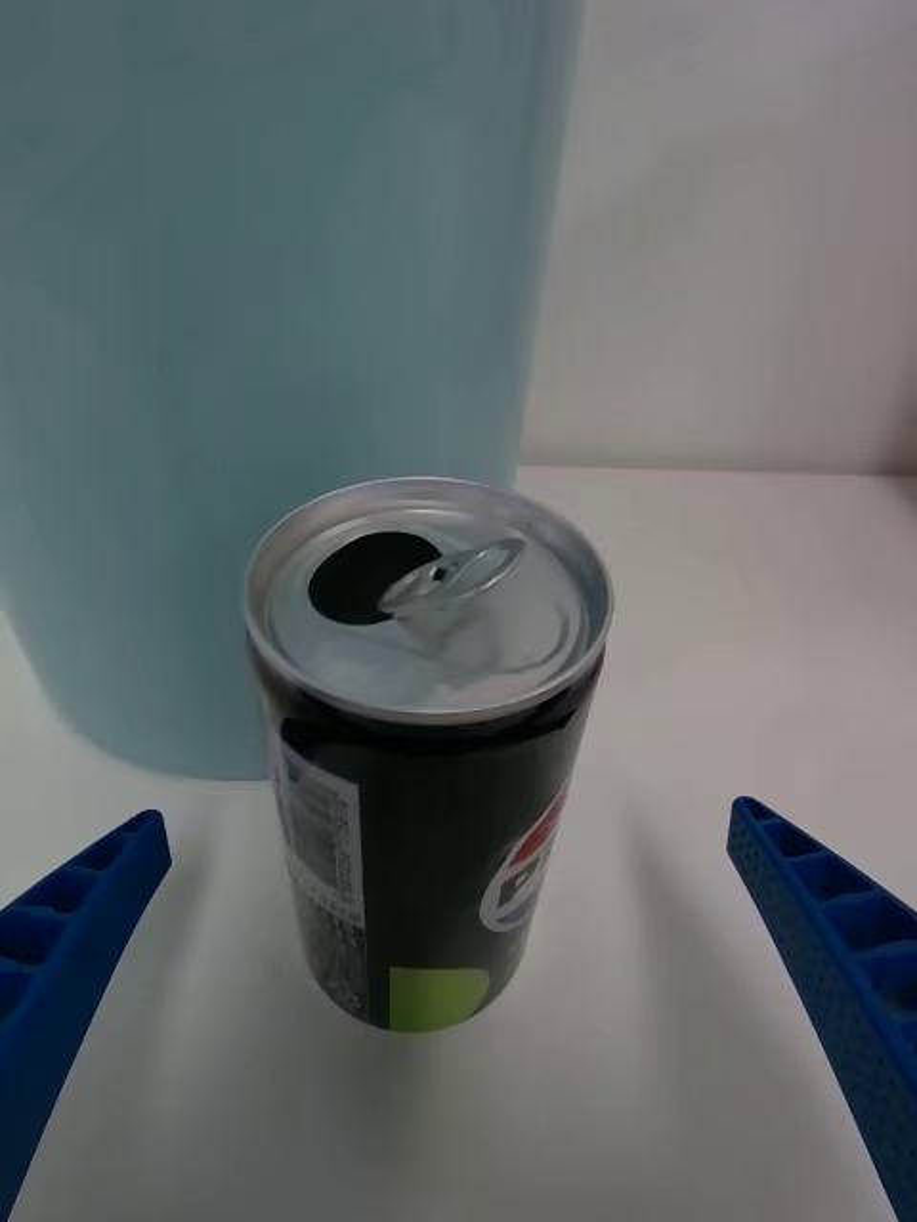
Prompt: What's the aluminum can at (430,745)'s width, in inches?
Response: approximately 1.9 in

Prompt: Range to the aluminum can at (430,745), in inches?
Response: approximately 3.7 in

